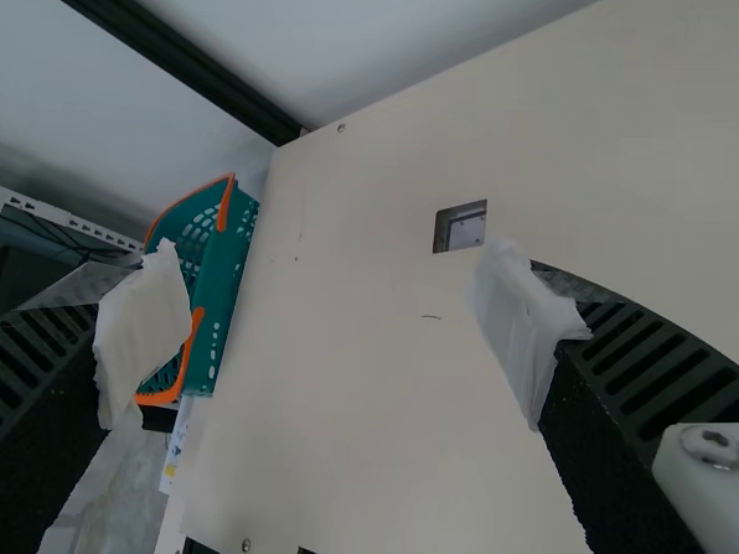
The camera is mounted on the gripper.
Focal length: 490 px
<question>Distance of point 112,201 from the lens? Answer in a sentence.</question>
<answer>Point 112,201 has a depth from the camera of 1233 millimetres.</answer>
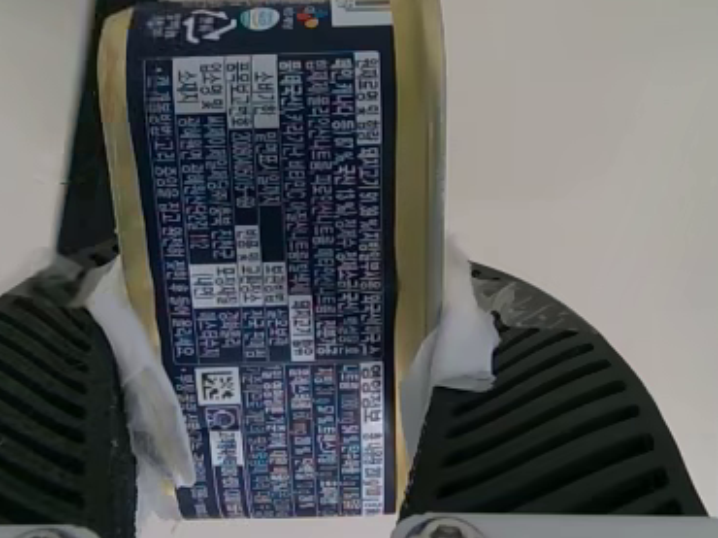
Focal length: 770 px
<question>Distance of point 165,232 from the lens? Answer in a sentence.</question>
<answer>Point 165,232 has a depth from the camera of 103 millimetres.</answer>
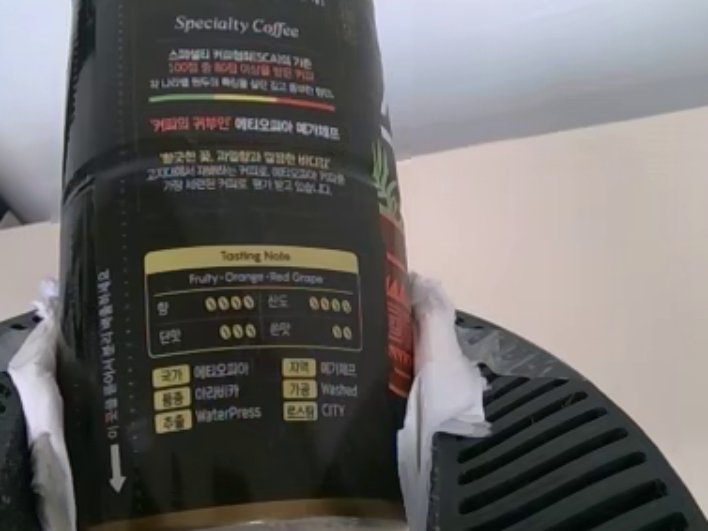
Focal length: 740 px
<question>Distance of the bottle at pixel 226,220 from the lens? Answer in a sentence.</question>
<answer>The bottle at pixel 226,220 has a depth from the camera of 99 millimetres.</answer>
